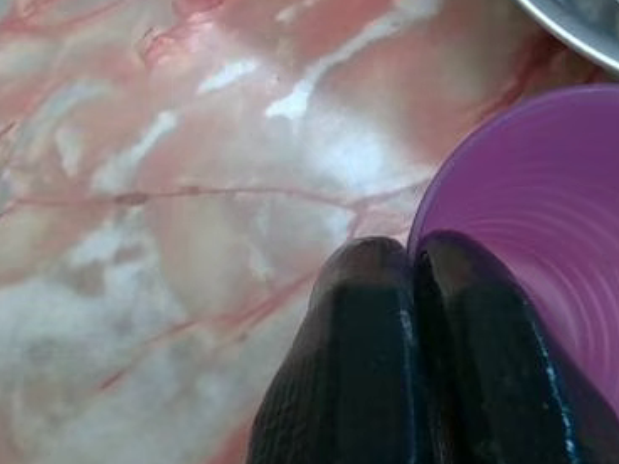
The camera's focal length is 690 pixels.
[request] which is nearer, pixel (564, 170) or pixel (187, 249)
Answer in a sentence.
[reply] Between pixel (564, 170) and pixel (187, 249), the one closer to the camera is pixel (564, 170).
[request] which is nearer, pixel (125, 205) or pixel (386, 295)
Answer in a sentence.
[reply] Between pixel (125, 205) and pixel (386, 295), the one closer to the camera is pixel (386, 295).
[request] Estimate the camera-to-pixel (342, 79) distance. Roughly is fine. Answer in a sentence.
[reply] Looking through the camera, pixel (342, 79) is about 9 inches away.
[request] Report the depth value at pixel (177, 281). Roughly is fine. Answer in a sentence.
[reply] From the lens, pixel (177, 281) is about 8 inches away.
